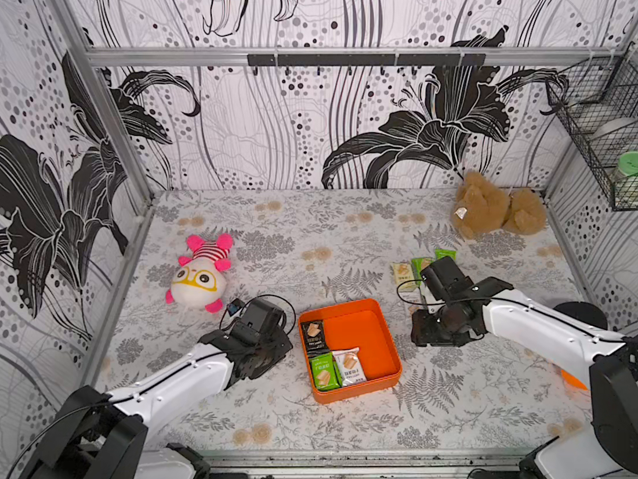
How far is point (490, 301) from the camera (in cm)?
62.1
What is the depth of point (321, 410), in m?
0.855
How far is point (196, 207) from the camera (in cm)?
120.8
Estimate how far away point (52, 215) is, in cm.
85.4
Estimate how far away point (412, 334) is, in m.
0.880
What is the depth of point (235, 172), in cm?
121.6
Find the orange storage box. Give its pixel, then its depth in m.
(352, 349), 0.903 m
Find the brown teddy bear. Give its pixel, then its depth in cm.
(481, 207), 107.0 cm
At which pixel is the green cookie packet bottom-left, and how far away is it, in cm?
(327, 375), 86.1 cm
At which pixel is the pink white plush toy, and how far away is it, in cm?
(199, 280), 96.0 cm
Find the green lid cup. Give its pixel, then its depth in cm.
(634, 165), 80.3 cm
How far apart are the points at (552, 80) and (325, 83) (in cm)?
53.8
